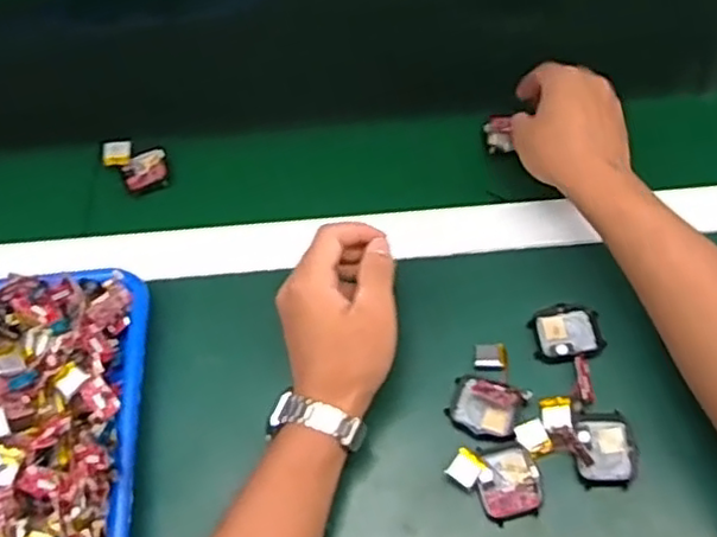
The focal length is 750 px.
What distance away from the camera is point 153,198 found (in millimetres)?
605

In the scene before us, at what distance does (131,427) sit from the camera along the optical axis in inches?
19.10

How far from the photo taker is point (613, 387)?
0.48 meters

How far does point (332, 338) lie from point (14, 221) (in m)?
0.29

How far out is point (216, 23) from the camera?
808 millimetres

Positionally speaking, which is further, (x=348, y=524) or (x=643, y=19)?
(x=643, y=19)

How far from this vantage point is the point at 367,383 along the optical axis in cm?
45.3

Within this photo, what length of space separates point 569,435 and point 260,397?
213 mm

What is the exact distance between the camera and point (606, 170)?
47.4 centimetres

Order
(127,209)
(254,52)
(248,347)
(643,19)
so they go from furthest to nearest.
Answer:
(643,19)
(254,52)
(127,209)
(248,347)

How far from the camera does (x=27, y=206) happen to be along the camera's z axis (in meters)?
0.59

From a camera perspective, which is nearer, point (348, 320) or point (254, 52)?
point (348, 320)

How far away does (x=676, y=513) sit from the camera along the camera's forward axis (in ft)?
1.47

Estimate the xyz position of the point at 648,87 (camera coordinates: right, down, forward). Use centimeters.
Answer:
(41.1, -25.8, 102.9)

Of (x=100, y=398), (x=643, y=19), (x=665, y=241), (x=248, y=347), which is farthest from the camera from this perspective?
(x=643, y=19)

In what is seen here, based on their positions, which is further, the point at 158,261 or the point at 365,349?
the point at 158,261

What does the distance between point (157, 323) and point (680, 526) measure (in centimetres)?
36.4

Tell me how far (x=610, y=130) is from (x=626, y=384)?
17.2 centimetres

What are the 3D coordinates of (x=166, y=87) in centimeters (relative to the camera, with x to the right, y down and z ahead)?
(-20.3, -19.4, 81.2)

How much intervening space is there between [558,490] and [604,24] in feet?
2.46

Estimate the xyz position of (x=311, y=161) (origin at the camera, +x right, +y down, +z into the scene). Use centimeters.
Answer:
(-3.9, -9.0, 63.5)

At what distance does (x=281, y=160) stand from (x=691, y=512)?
403mm

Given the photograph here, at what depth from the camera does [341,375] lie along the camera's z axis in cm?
45.1
